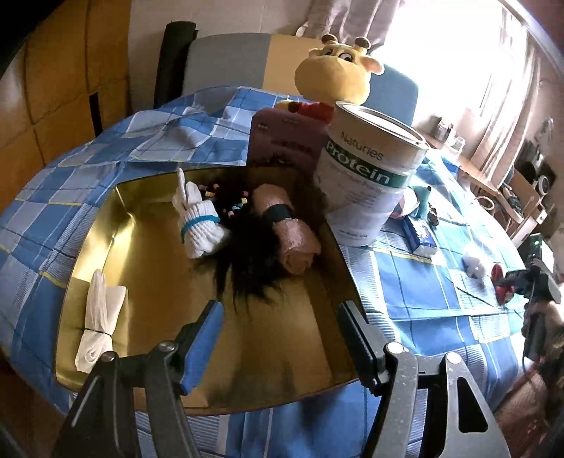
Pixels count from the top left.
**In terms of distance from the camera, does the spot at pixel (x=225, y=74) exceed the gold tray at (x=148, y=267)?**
yes

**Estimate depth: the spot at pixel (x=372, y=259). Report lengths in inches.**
11.0 inches

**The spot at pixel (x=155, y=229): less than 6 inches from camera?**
no

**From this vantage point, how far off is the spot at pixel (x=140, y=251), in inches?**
9.2 inches

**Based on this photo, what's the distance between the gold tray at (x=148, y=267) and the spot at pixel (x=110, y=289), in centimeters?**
5.6 centimeters

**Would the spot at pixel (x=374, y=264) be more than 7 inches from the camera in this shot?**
yes

